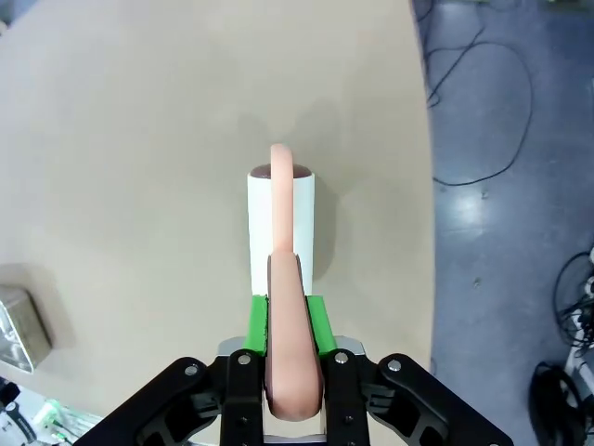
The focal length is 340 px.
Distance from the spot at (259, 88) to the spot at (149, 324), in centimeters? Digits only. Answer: 27.1
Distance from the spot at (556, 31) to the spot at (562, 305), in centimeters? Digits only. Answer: 101.1
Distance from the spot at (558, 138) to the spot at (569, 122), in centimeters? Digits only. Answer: 8.2
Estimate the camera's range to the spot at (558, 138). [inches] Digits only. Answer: 33.6
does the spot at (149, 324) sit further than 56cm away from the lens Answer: No.
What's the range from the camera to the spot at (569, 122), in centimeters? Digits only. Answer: 82.9
